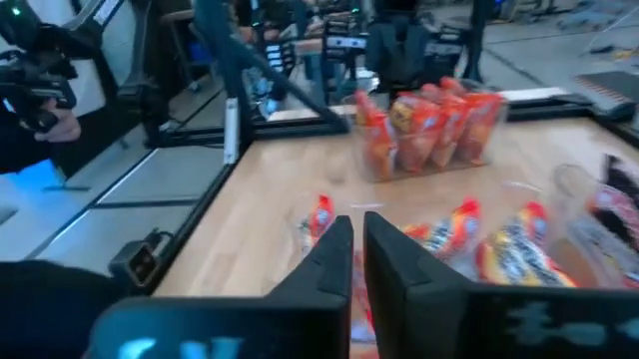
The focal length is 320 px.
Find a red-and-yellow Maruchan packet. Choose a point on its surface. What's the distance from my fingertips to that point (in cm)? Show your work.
Where the fingertips would meet: pixel (352, 234), depth ~ 10.9 cm
Red-and-yellow Maruchan packet: pixel (484, 103), depth ~ 52.2 cm
Forward = object depth - fingertip depth = 52.2 - 10.9 = 41.3 cm
Right of the fingertips ~ 25.6 cm
Down from the fingertips ~ -14.1 cm
Straight-line distance = sqrt(forward**2 + right**2 + down**2) = sqrt(41.3**2 + 25.6**2 + (-14.1)**2) = 50.6 cm
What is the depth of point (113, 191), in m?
2.404
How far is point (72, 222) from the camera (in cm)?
212.9
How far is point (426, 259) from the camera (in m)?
0.072
